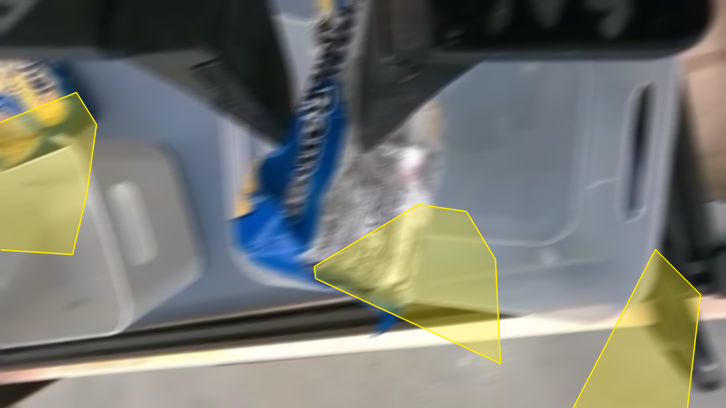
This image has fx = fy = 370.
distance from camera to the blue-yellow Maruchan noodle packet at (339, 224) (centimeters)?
~10.2 centimeters.

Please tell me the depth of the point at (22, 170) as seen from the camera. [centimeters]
~30.3 centimeters.

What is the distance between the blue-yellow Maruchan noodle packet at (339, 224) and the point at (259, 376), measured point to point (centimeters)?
~144.5 centimeters.

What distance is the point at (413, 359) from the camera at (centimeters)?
~114.8 centimeters.

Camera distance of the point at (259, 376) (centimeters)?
~134.3 centimeters.

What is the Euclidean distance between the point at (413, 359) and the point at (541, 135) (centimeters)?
~106.9 centimeters.

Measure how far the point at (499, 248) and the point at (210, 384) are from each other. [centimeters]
~152.9 centimeters.

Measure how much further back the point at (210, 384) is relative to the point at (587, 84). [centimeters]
~121.0 centimeters.

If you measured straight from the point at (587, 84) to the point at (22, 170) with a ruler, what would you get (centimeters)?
~42.8 centimeters.

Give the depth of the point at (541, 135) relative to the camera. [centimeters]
~22.7 centimeters.

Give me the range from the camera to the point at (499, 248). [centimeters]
~24.2 centimeters.

